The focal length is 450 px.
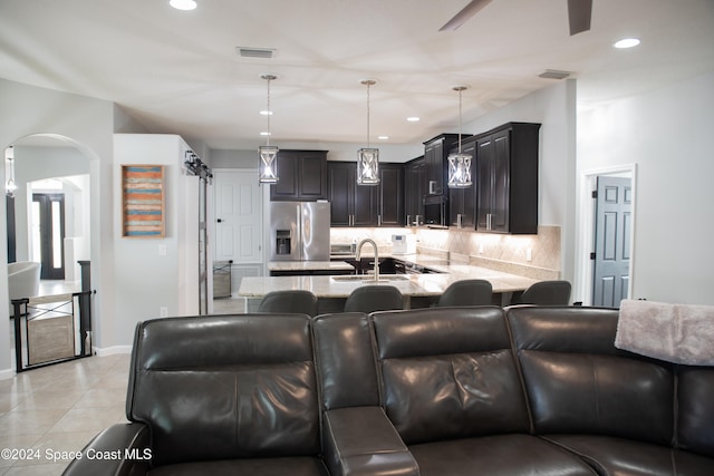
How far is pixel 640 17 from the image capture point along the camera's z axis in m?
2.77

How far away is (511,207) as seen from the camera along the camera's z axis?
4.39m

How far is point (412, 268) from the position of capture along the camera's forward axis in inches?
251

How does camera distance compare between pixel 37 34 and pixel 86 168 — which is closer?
pixel 37 34

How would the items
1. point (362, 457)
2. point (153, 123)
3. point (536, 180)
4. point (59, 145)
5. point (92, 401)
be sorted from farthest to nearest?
point (59, 145) → point (153, 123) → point (536, 180) → point (92, 401) → point (362, 457)

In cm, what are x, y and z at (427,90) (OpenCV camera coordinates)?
(70, -146, 444)

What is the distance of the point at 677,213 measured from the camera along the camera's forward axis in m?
4.11

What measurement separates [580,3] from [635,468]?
1815 millimetres

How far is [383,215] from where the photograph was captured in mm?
7668

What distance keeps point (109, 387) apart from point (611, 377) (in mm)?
3922

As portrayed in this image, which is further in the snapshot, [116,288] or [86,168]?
[86,168]

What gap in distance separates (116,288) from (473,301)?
12.8 feet

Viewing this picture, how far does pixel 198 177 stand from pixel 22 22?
3238 millimetres

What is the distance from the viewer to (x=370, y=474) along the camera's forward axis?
4.62ft

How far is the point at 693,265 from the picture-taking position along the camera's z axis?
3.93 meters

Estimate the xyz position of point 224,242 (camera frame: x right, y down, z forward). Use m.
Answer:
(-2.36, 0.08, 8.00)

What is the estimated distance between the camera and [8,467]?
2648mm

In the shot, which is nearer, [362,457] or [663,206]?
[362,457]

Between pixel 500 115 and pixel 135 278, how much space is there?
4.52m

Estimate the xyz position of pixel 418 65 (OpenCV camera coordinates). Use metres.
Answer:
(0.51, -1.41, 3.66)

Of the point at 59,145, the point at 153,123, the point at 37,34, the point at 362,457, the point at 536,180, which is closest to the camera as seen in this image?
the point at 362,457

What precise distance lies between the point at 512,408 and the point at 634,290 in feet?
10.7

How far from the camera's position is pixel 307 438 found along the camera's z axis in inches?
70.6
